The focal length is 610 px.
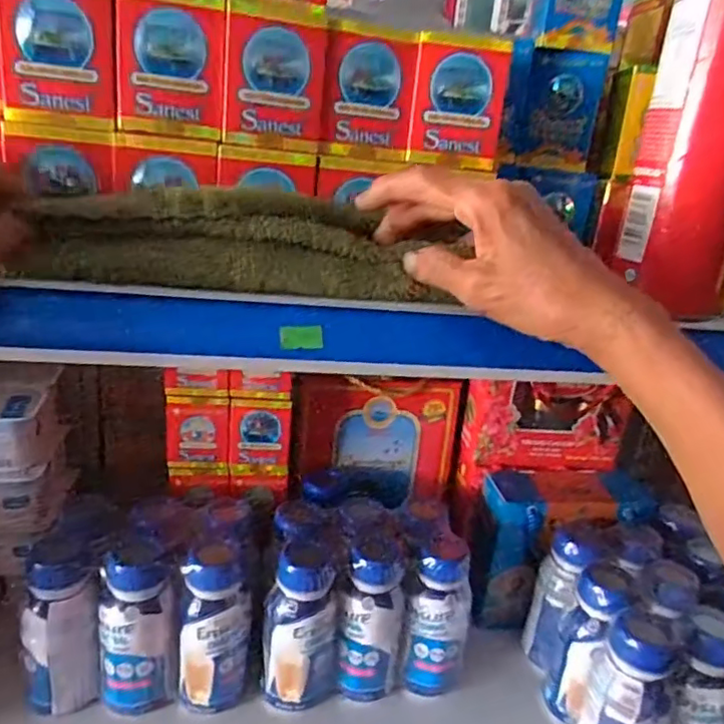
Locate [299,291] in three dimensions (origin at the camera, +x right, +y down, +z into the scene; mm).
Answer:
(-33, -38, 324)

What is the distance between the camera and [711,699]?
1.427ft

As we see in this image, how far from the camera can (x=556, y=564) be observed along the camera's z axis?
554 mm

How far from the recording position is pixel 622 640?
1.439 feet

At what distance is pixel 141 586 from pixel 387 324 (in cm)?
28.6

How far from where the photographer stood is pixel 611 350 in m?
0.273

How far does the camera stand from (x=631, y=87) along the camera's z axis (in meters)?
0.408

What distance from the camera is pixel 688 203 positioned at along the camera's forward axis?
0.365 meters

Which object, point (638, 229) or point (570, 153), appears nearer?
point (638, 229)

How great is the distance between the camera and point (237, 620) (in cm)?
47.1

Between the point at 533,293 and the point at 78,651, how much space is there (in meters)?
0.446

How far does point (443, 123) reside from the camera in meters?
0.367

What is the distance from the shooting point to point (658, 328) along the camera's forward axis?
0.268m

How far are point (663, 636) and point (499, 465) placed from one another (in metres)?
0.216

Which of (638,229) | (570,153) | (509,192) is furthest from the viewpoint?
(570,153)

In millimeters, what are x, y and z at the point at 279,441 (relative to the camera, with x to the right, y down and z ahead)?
(-77, 74, 568)

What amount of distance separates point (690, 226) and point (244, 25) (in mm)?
283

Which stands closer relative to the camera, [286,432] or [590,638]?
[590,638]

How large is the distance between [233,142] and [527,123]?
22.1cm

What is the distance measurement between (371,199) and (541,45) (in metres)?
0.206

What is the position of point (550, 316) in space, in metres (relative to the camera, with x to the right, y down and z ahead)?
(0.086, -0.021, 0.279)

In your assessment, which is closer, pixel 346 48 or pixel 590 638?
pixel 346 48

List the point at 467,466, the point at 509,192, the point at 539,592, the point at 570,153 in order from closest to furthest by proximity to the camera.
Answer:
the point at 509,192 → the point at 570,153 → the point at 539,592 → the point at 467,466
